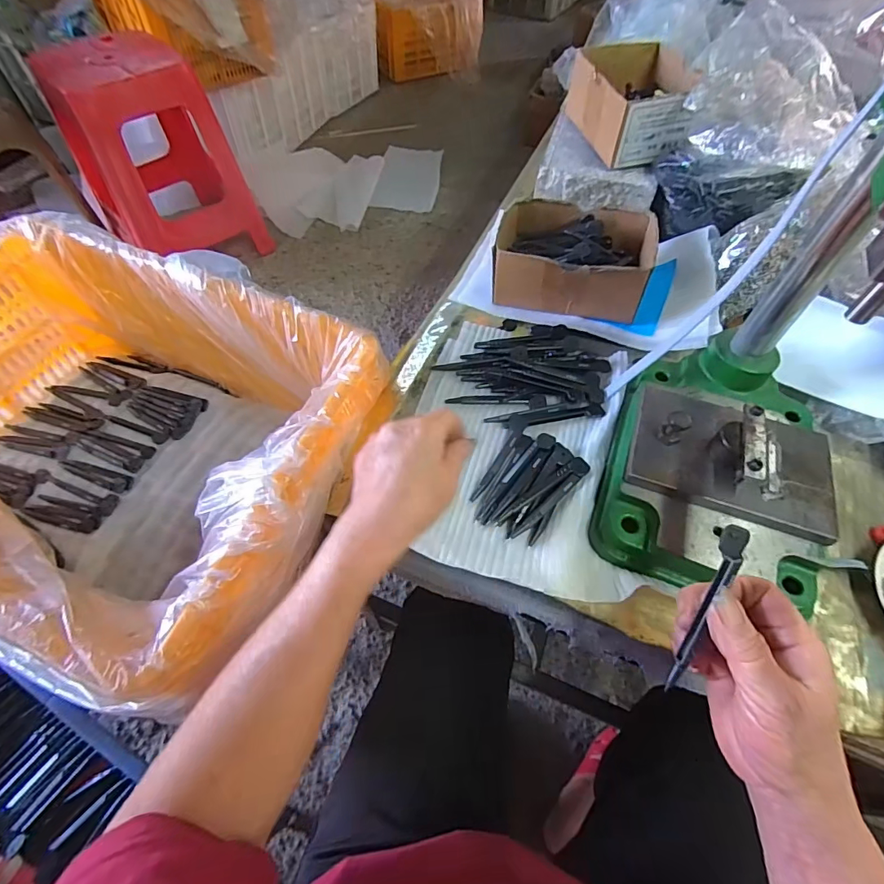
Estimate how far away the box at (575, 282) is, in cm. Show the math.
Edge pixels: (494, 245), (655, 265)
Physical size ≈ 18.5 cm
Size in pixels = √((655 − 494)² + (265 − 245)²) = 162 px
Focal length ≈ 460 px
Depth = focal length × physical size ÷ size in pixels = 460 × 18.5 ÷ 162 = 52.5 cm
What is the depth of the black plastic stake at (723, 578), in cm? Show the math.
Edge pixels: (735, 525), (674, 686)
Physical size ≈ 9.6 cm
Size in pixels = √((735 − 674)² + (686 − 525)²) = 172 px
Depth = focal length × physical size ÷ size in pixels = 460 × 9.6 ÷ 172 = 25.7 cm
